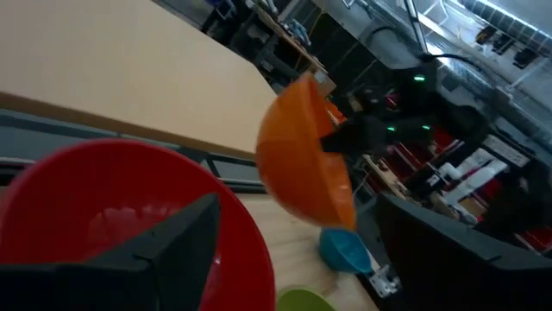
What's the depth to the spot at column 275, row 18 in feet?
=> 11.4
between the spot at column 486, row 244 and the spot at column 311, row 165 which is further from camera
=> spot at column 311, row 165
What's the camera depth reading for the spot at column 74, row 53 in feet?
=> 1.6
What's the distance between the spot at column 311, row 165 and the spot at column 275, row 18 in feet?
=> 11.9
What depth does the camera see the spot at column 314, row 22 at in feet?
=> 15.3
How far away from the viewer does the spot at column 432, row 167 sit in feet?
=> 10.9
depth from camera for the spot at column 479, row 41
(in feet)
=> 12.5
